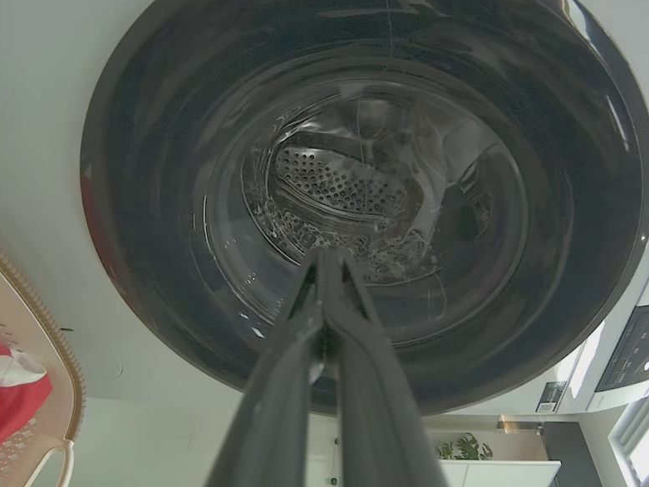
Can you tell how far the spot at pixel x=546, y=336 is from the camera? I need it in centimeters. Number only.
39.6

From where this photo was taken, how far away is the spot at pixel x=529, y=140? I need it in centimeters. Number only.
30.9

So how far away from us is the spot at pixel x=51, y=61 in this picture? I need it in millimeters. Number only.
325

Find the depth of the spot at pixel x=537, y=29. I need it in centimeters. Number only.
25.6

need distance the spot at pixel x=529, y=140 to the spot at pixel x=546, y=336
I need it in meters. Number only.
0.202

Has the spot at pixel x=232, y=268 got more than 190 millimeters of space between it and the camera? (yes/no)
yes

